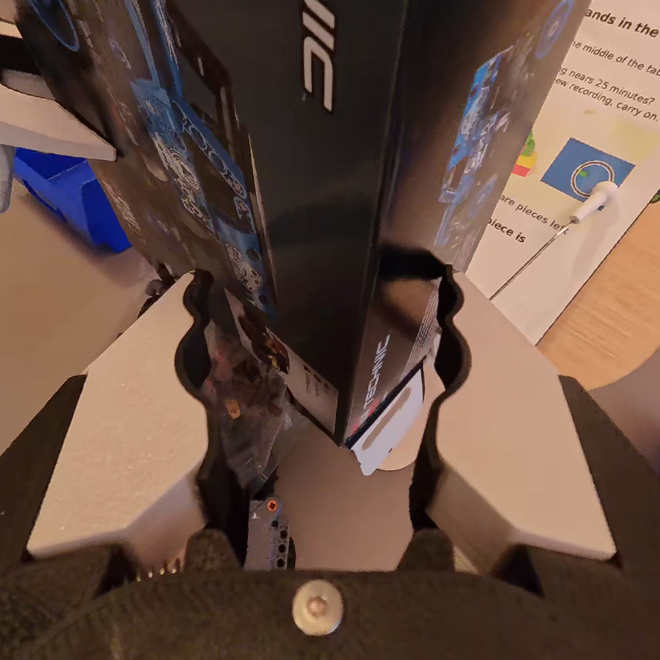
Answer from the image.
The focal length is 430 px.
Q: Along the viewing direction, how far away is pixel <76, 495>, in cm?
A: 6.6 cm
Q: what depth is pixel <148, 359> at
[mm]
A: 91 mm
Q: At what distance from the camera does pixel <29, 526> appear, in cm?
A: 6.2 cm
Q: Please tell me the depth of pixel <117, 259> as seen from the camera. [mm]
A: 473 mm
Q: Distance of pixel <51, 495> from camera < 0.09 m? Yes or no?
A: yes
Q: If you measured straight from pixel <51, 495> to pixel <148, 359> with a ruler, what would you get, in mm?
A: 32 mm
